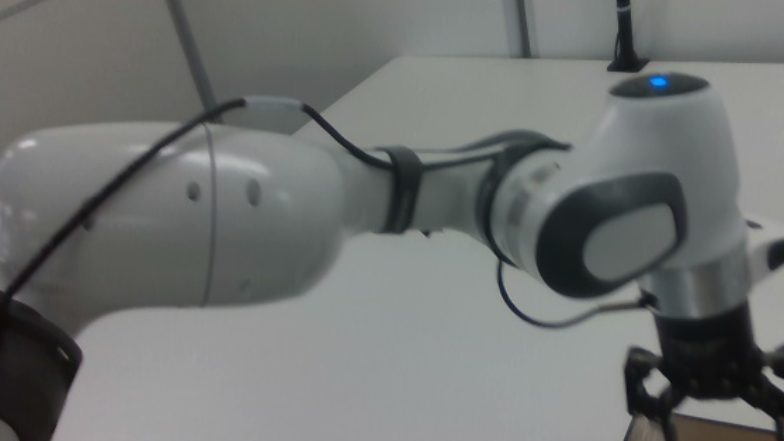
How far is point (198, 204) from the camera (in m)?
0.455
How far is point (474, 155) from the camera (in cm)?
65.2
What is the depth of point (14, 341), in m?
0.422
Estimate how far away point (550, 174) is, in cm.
58.1
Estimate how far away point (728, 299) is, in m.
0.633
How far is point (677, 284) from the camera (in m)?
0.628
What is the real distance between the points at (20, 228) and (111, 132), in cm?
6.9
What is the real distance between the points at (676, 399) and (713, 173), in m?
0.222
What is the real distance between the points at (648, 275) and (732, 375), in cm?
12.5
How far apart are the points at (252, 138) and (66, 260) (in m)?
0.118
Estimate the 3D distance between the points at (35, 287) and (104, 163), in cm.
7.3
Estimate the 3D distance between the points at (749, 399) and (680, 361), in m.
0.071
